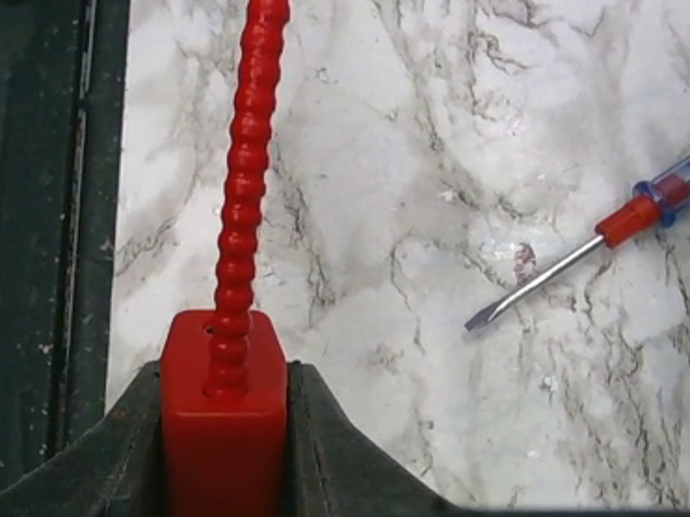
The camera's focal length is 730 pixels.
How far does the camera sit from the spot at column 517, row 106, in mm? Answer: Around 377 millimeters
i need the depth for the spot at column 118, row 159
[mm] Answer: Around 403 millimeters
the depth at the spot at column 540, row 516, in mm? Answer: Around 35 millimeters
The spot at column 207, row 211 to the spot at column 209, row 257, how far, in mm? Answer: Around 26 millimeters
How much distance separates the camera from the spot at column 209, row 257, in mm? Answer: Around 374 millimeters
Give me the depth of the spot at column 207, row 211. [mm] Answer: Around 382 millimeters
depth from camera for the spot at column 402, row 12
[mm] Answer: Around 401 millimeters
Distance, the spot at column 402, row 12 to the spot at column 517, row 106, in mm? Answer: Around 83 millimeters
